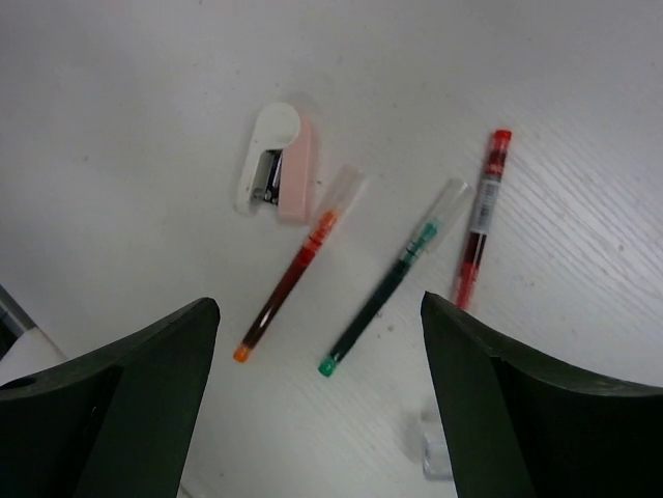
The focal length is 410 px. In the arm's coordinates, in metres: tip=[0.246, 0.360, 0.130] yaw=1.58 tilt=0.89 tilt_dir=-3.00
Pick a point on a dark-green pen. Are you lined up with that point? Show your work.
Dark-green pen: at (388, 280)
Spot straight below the gripper: (353, 283)
Error right in the image ≈ 0.022 m
Error up in the image ≈ 0.002 m
Image right, in the arm's axes = (cos(yaw), sin(yaw)) = (cos(1.58), sin(1.58)) = (-0.009, 1.000)
Image up, in the arm's axes = (-sin(yaw), cos(yaw)) = (-1.000, -0.009)
Move = error right × image right + error up × image up = 0.022 × (-0.009, 1.000) + 0.002 × (-1.000, -0.009) = (-0.002, 0.022) m
Goal = tip + move = (0.246, 0.360) + (-0.002, 0.022) = (0.244, 0.382) m
Distance to move = √((-0.002)² + 0.022²) = 0.022 m
Lined up (within 0.02 m)? 0.022 ≥ 0.02, so no
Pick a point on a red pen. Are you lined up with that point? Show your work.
Red pen: at (295, 270)
Spot straight below the gripper: (353, 283)
Error right in the image ≈ -0.034 m
Error up in the image ≈ 0.008 m
Image right, in the arm's axes = (cos(yaw), sin(yaw)) = (cos(1.58), sin(1.58)) = (-0.009, 1.000)
Image up, in the arm's axes = (-sin(yaw), cos(yaw)) = (-1.000, -0.009)
Move = error right × image right + error up × image up = -0.034 × (-0.009, 1.000) + 0.008 × (-1.000, -0.009) = (-0.008, -0.034) m
Goal = tip + move = (0.246, 0.360) + (-0.008, -0.034) = (0.238, 0.326) m
Distance to move = √((-0.008)² + (-0.034)²) = 0.035 m
Lined up (within 0.02 m)? 0.035 ≥ 0.02, so no
